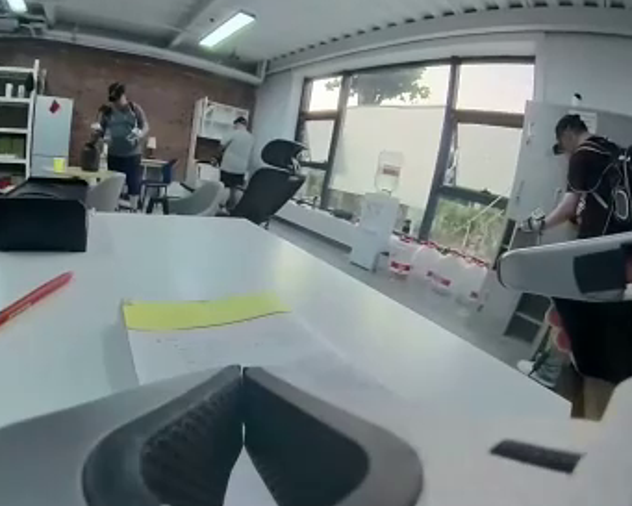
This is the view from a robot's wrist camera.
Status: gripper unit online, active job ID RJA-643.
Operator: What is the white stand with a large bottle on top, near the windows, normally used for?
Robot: It is a water dispenser, used for serving drinking water.
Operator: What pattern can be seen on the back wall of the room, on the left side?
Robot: The back wall has a reddish-brown brick pattern.
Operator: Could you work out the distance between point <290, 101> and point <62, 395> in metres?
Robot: 4.84 m
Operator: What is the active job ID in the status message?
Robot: RJA-643
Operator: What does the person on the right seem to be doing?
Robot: The person seems to be reaching towards or handling something at a tall pale cabinet.
